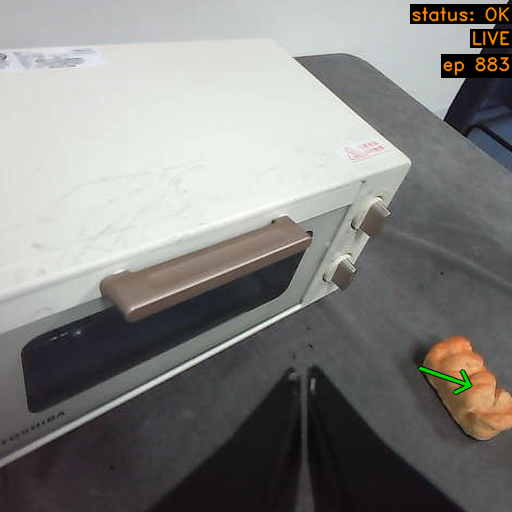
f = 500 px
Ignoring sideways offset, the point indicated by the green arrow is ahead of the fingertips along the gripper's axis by 0.32 metres.
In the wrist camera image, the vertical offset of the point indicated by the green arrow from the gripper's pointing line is 0.22 metres down.
